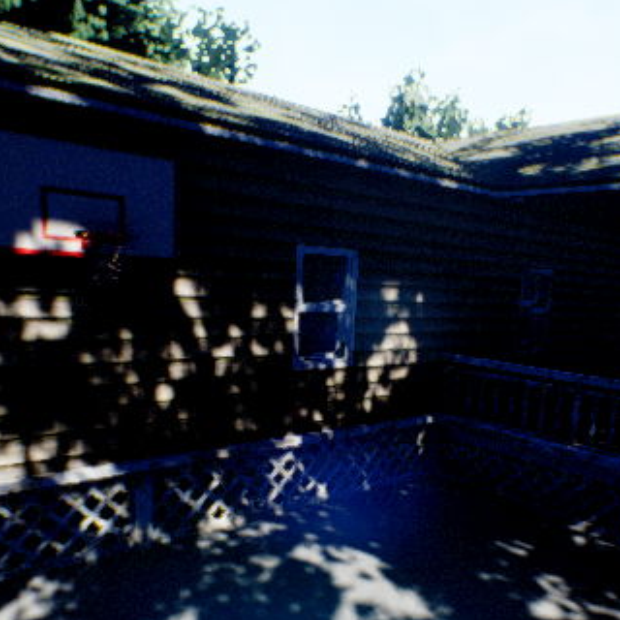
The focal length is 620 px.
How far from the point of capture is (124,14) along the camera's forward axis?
2797cm

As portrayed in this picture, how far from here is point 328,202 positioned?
326 inches

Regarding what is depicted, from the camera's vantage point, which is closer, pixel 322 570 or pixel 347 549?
pixel 322 570

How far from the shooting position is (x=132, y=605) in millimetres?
5755

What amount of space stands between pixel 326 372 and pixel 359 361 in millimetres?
610

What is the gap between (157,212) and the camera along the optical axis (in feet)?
21.4

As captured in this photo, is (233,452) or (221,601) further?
(233,452)

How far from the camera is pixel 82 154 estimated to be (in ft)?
19.9

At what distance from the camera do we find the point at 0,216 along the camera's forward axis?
5.70 meters

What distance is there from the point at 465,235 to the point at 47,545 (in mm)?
7351

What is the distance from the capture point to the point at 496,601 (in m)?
5.87

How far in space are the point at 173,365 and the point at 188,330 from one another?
0.43 m

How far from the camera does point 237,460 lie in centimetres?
779

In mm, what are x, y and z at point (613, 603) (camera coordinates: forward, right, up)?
(5845, 3157, -3042)

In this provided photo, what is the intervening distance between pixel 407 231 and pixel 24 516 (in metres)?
6.42

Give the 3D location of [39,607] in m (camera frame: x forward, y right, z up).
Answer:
(5.71, -2.52, -2.79)

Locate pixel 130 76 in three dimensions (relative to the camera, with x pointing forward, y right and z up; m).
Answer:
(7.53, -1.94, 2.53)

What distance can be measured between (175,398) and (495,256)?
20.0 feet

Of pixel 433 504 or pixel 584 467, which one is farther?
pixel 433 504

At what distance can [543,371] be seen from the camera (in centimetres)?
841

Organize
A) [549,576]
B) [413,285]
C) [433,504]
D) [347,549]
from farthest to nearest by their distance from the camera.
[413,285] > [433,504] > [347,549] > [549,576]

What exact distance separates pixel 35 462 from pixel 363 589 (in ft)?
11.6

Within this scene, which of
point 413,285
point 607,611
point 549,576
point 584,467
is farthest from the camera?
point 413,285
